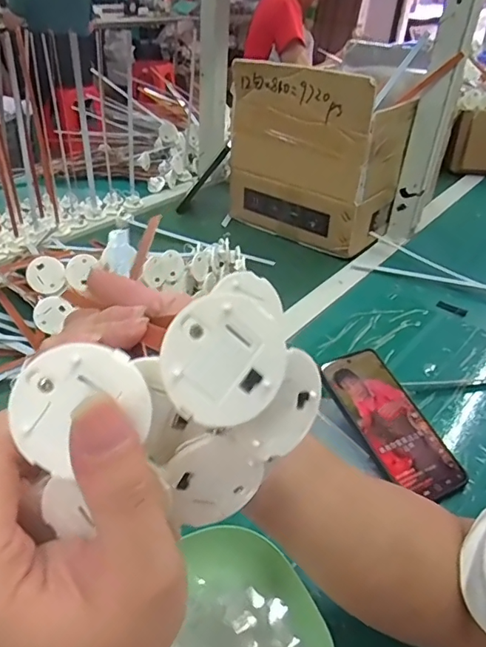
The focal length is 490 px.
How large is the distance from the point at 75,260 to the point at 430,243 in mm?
769

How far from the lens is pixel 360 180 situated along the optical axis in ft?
2.535

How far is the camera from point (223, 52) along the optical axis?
978mm

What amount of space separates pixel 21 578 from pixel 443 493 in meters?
0.420

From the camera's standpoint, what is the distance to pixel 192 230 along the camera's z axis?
3.078ft

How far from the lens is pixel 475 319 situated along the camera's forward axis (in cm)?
71.9

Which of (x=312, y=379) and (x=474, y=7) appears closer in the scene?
(x=312, y=379)

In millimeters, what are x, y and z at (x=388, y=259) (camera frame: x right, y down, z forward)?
(240, -106, 830)

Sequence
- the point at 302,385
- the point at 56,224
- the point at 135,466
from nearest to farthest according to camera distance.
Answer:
1. the point at 135,466
2. the point at 302,385
3. the point at 56,224

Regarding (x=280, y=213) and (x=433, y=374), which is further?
(x=280, y=213)

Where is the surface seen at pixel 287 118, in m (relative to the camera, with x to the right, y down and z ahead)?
(0.070, -0.327, 0.800)

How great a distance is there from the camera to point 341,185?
0.792m

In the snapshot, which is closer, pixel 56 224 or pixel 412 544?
pixel 412 544

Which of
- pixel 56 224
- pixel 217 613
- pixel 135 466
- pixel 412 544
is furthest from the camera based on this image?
pixel 56 224

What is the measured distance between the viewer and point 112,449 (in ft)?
0.417

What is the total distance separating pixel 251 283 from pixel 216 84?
0.964 m

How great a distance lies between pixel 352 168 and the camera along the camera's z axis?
2.522 feet

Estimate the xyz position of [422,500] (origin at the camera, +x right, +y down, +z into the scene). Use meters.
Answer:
(0.121, 0.120, 0.337)

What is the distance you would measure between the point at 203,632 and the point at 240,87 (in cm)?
78.3

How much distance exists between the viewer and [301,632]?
35.0 cm

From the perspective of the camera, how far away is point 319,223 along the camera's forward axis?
0.844 meters

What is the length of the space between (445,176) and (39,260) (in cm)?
110.8

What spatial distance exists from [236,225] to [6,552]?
865 millimetres
